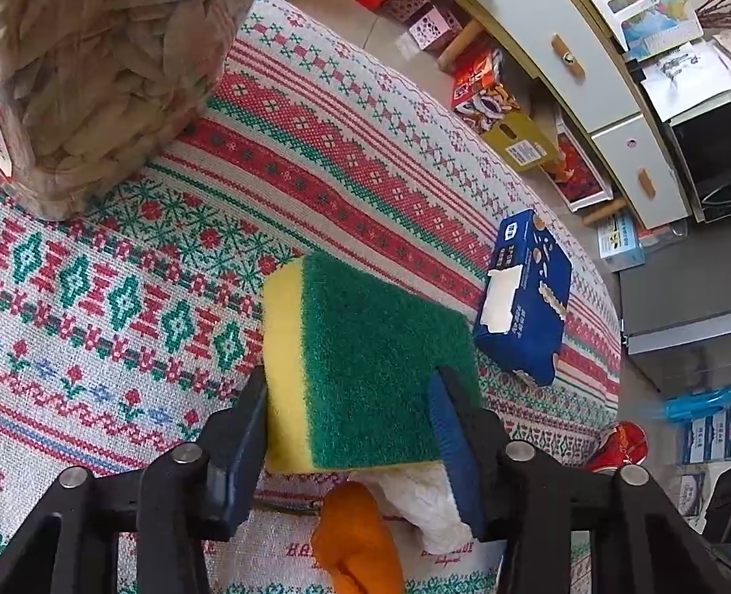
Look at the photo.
What depth does the camera see the spot at pixel 448,249 at? [centimeters] Return JSON. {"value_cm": 20.7}
what is distance between the spot at pixel 448,249 and the spot at pixel 238,256
[centimeters] Return JSON. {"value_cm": 11.5}
Give me the range from the camera to the spot at pixel 649,15. [centimeters] Return JSON. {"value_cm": 64.7}
Compute the depth of the spot at pixel 238,256 in camera coordinates. [centimeters] Return JSON. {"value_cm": 13.2}
